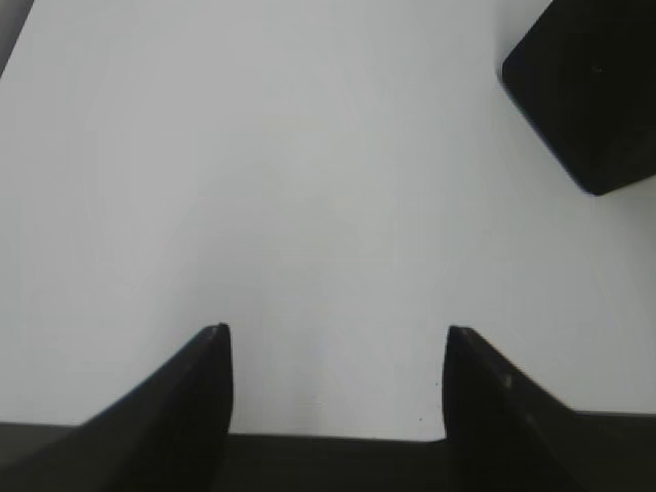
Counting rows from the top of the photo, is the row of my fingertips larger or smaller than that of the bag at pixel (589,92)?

larger

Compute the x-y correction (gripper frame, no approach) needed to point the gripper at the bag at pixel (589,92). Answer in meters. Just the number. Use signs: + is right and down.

0.193, -0.031

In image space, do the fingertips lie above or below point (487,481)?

above

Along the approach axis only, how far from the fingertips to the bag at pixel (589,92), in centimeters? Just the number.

29.5

